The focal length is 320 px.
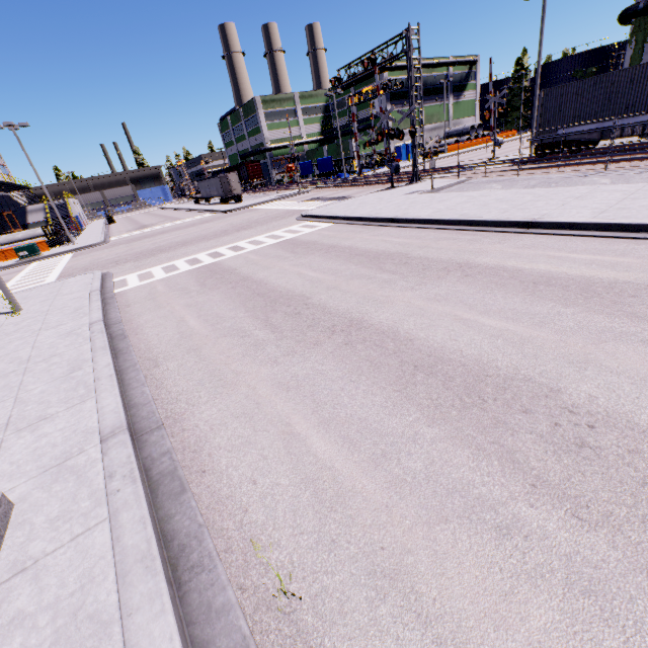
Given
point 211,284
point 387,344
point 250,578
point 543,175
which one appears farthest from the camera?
point 543,175

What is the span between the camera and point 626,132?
706 inches

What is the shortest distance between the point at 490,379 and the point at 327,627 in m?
3.37

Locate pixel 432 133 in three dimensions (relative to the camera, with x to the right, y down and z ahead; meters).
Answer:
(20.81, -36.49, 61.94)

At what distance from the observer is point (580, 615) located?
2.21m

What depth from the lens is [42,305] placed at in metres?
11.8

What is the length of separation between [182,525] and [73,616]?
0.94 m

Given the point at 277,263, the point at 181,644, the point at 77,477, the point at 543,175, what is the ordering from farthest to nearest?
1. the point at 543,175
2. the point at 277,263
3. the point at 77,477
4. the point at 181,644

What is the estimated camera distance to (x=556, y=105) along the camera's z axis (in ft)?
66.0

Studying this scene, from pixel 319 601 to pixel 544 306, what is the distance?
18.9ft

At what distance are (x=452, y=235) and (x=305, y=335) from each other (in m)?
7.22

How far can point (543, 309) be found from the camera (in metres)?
5.75

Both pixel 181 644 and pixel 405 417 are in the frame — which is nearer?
pixel 181 644

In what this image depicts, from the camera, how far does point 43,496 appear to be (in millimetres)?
3684

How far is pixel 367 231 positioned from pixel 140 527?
42.1 feet

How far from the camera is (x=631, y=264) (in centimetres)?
664

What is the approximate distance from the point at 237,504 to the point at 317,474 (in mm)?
895

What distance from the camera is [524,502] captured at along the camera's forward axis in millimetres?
2922

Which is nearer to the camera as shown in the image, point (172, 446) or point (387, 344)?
point (172, 446)

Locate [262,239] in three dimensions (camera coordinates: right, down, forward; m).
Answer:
(-3.17, -4.37, 16.75)

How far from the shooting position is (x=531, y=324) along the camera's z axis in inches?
213

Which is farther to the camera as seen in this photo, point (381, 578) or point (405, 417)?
point (405, 417)

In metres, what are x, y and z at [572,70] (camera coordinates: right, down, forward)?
(50.30, -51.32, 65.56)
